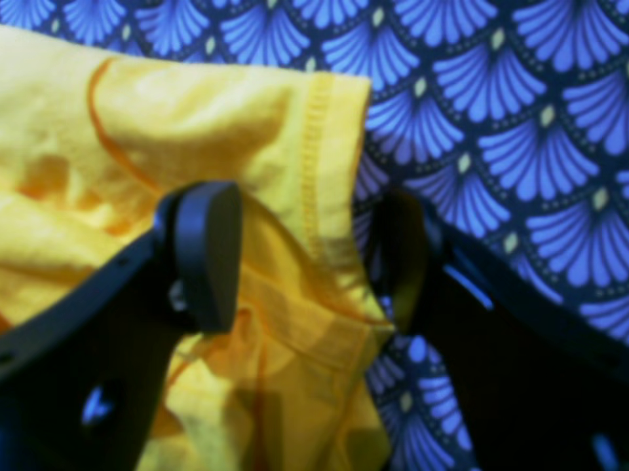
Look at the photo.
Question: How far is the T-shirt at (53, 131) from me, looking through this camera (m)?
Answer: Depth: 0.092m.

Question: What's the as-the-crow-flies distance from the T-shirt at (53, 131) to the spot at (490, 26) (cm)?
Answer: Best guess: 12.5cm.

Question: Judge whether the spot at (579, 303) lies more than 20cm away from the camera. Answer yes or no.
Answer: No

